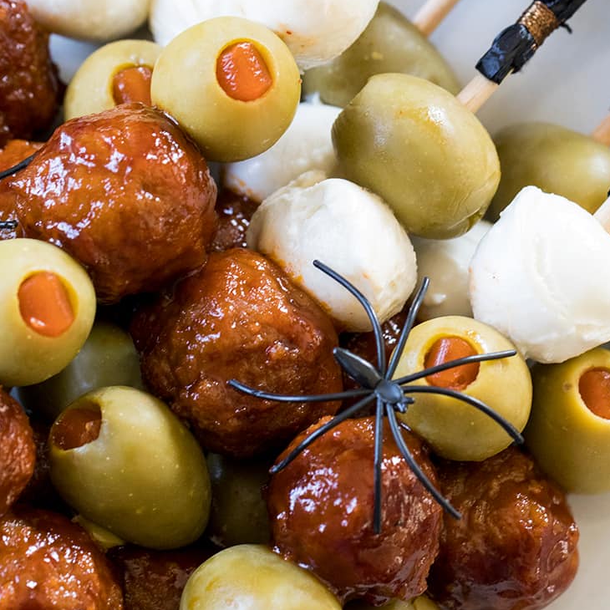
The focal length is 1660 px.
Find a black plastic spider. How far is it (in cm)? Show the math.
Pixel: (384, 394)
Endpoints: (231, 379), (520, 445)
Span in the image = √((520 − 231)² + (445 − 379)²) = 296 px
True span ≈ 3.9 cm
Distance from the camera = focal length × true span / span in the image = 1660 × 3.9 / 296 = 21.9 cm
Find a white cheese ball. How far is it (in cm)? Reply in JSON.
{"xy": [552, 278], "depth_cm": 23.6}
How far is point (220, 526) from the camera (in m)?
0.241
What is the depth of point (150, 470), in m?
0.225
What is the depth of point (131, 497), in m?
0.226
